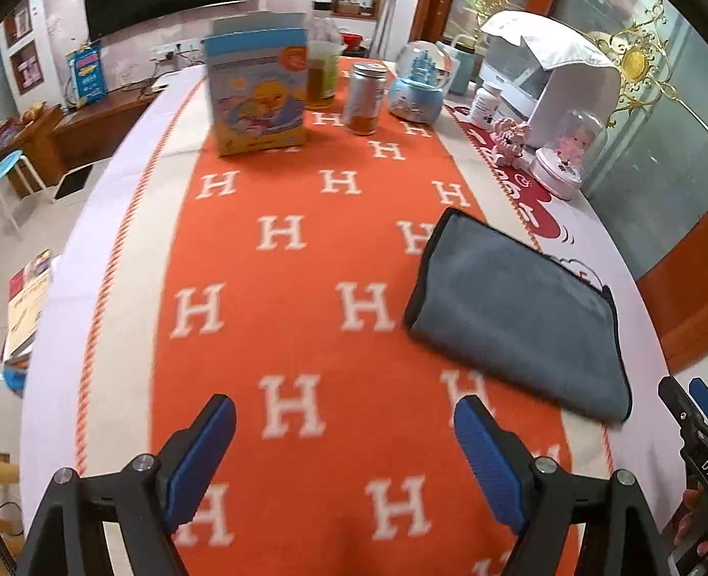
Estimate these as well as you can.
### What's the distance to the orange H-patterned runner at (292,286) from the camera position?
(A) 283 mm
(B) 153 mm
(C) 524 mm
A

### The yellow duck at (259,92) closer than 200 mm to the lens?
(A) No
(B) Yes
A

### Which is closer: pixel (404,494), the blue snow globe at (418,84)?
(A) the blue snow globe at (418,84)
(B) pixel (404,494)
B

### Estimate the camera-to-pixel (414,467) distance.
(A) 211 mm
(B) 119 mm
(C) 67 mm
A

